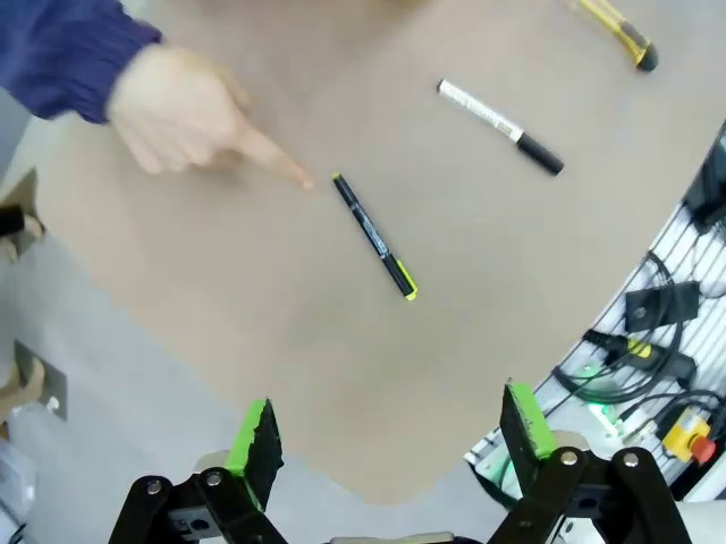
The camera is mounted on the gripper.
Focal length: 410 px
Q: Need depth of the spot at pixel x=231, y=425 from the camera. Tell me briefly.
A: Around 142.0 centimetres.
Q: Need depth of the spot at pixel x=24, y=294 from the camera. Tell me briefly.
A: Around 139.4 centimetres.
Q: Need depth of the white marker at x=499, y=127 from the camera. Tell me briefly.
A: Around 34.2 centimetres.
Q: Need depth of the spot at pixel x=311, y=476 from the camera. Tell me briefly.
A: Around 140.3 centimetres.
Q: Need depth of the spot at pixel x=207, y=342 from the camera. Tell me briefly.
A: Around 40.5 centimetres.
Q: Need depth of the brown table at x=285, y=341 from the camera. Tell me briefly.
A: Around 39.7 centimetres.
